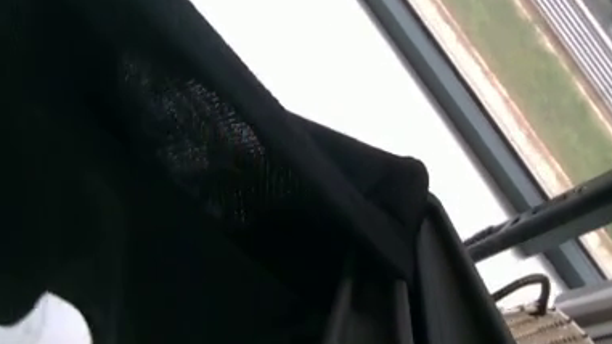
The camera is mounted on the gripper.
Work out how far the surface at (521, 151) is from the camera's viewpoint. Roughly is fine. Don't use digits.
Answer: One hundred forty centimetres.
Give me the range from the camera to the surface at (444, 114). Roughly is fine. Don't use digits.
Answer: One hundred forty-three centimetres.
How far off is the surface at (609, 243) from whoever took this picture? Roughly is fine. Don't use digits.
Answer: One hundred thirty-one centimetres.
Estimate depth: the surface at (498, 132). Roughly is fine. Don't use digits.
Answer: One hundred forty-two centimetres.
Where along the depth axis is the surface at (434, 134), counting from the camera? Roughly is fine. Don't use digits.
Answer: One hundred forty centimetres.
